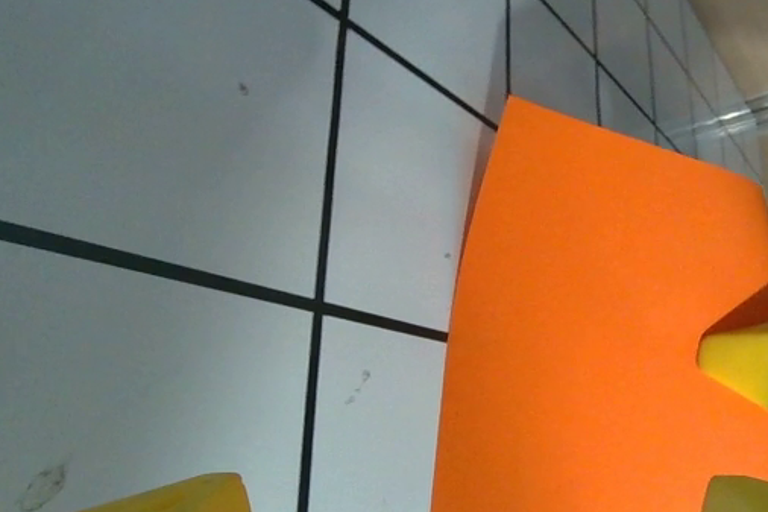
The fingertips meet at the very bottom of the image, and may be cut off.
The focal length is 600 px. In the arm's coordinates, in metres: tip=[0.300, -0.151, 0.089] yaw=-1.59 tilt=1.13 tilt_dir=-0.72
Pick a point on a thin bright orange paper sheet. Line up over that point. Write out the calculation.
Thin bright orange paper sheet: at (613, 248)
Going straight down, the gripper lands at: (196, 492)
Offset right in the image ≈ 0.138 m
Offset up in the image ≈ 0.092 m
Image right, in the arm's axes = (cos(yaw), sin(yaw)) = (cos(-1.59), sin(-1.59)) = (-0.019, -1.000)
Image up, in the arm's axes = (-sin(yaw), cos(yaw)) = (1.000, -0.019)
Move = offset right × image right + offset up × image up = 0.138 × (-0.019, -1.000) + 0.092 × (1.000, -0.019) = (0.089, -0.140) m
Goal = tip + move = (0.300, -0.151) + (0.089, -0.140) = (0.389, -0.291) m
Distance to move = √(0.089² + (-0.140)²) = 0.166 m
Already lined up (within 0.02 m)? 0.166 ≥ 0.02, so no
